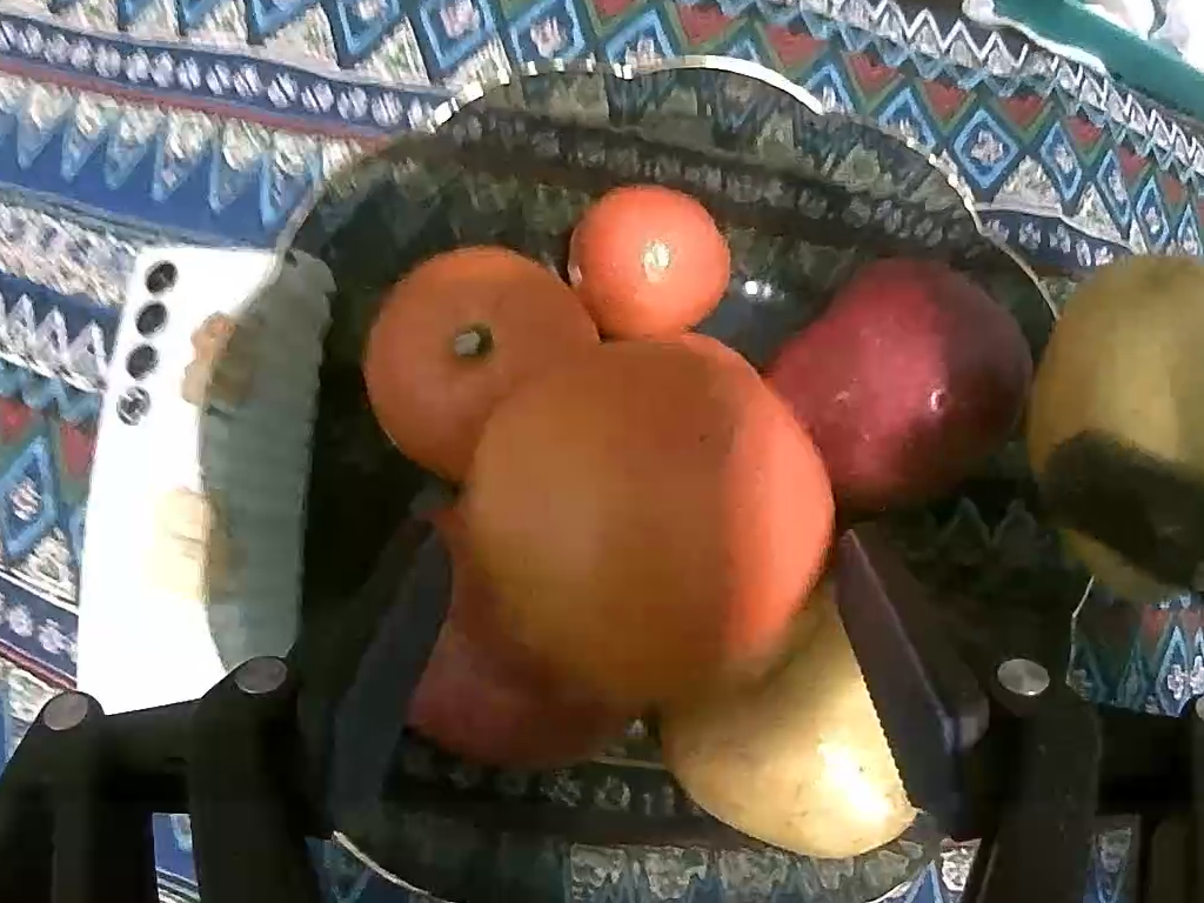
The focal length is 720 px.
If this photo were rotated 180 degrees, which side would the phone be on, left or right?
right
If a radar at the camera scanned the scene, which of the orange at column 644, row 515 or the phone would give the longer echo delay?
the phone
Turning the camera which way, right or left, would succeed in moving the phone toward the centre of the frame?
left
